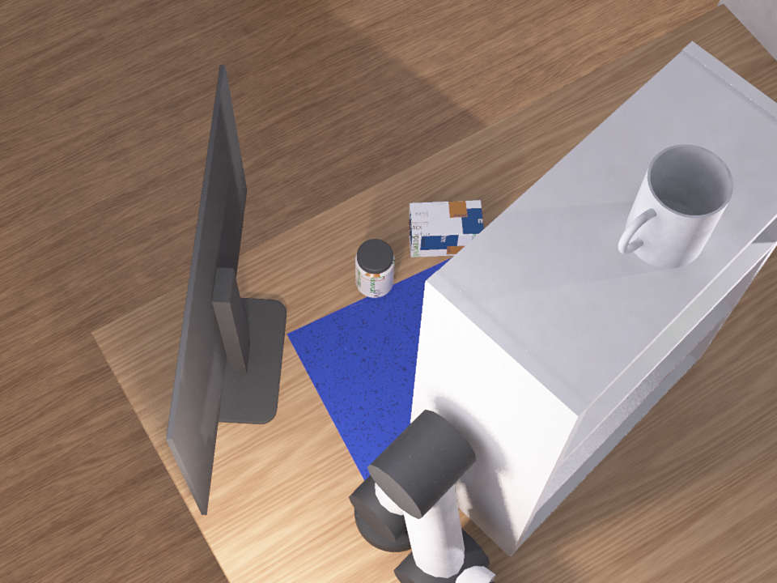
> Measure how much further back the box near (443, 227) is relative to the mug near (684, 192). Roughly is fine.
2 feet
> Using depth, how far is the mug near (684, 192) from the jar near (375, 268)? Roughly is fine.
2 feet
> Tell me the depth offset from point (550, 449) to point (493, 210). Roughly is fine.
2 feet
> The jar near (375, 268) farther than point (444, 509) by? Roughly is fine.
1 foot
